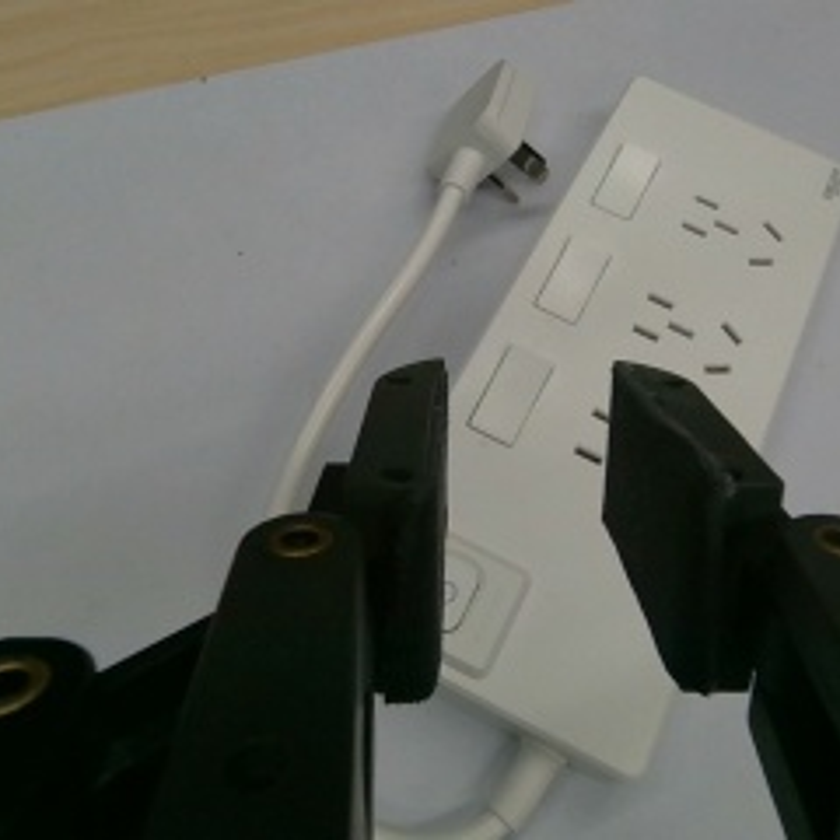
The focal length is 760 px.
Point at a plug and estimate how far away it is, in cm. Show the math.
Pixel: (477, 141)
Edges: (456, 103), (533, 179)
Apparent span = √((533 − 456)² + (179 − 103)²) = 108 px
True span ≈ 3.7 cm
Distance = focal length × true span ÷ apparent span = 760 × 3.7 ÷ 108 = 26.0 cm
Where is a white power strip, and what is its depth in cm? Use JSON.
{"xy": [670, 278], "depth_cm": 23.6}
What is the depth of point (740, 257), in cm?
24.2
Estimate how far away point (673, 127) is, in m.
0.26
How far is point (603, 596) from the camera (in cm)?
19.4
